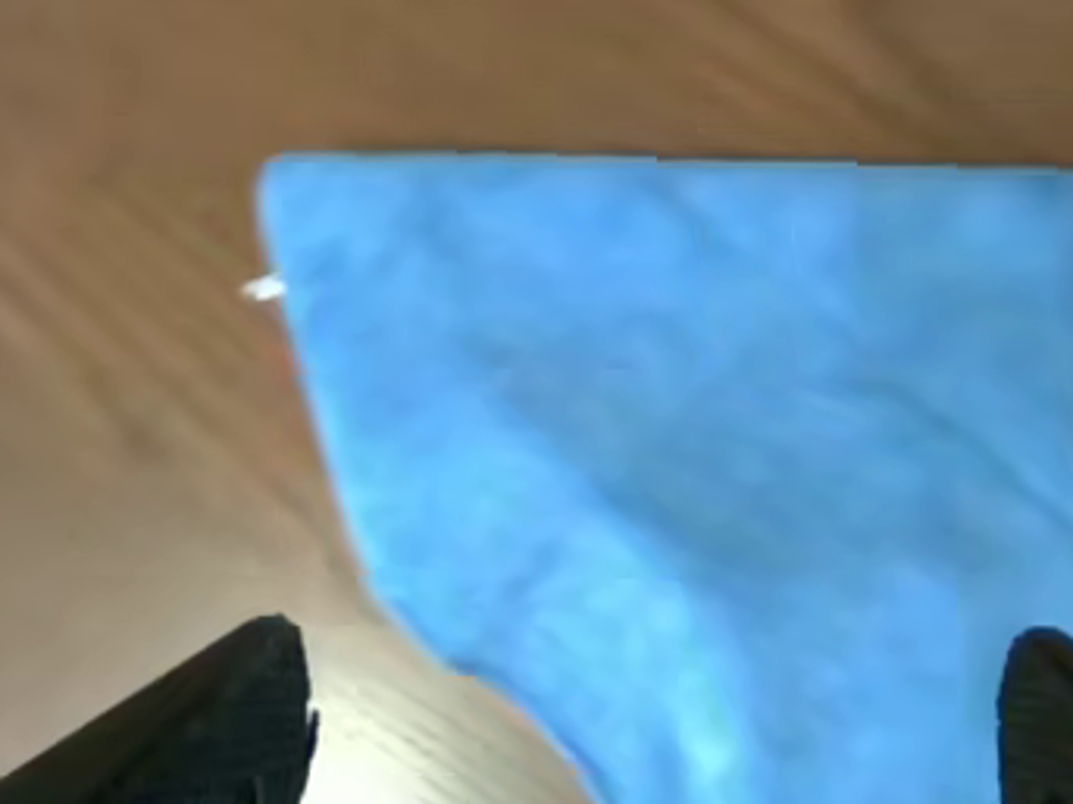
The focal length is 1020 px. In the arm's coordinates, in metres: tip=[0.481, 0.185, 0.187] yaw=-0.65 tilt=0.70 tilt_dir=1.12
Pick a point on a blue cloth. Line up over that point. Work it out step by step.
Blue cloth: at (786, 427)
Going straight down, the gripper lands at: (765, 636)
Error right in the picture ≈ 0.008 m
Error up in the picture ≈ 0.057 m
Picture right, in the arm's axes = (cos(yaw), sin(yaw)) = (cos(-0.65), sin(-0.65)) = (0.796, -0.605)
Picture up, in the arm's axes = (-sin(yaw), cos(yaw)) = (0.605, 0.796)
Move = error right × picture right + error up × picture up = 0.008 × (0.796, -0.605) + 0.057 × (0.605, 0.796) = (0.041, 0.041) m
New position = tip + move = (0.481, 0.185) + (0.041, 0.041) = (0.522, 0.226) m
Length of the move = √(0.041² + 0.041²) = 0.058 m
Lined up to begin with (within 0.02 m)? 0.058 ≥ 0.02, so no
